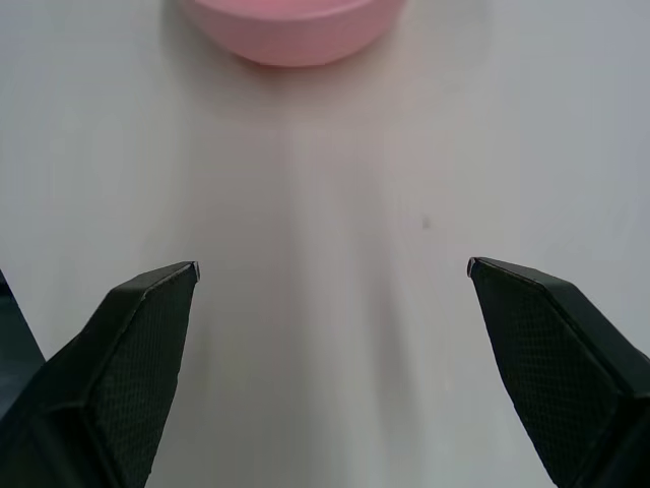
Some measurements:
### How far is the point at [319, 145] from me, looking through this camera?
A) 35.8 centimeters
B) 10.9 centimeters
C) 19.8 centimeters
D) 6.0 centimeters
C

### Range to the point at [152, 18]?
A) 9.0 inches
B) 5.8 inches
A

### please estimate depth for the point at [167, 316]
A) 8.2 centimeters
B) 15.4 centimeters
A

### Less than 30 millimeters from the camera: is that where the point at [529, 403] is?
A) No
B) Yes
A

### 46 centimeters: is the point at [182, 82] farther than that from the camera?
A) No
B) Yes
A

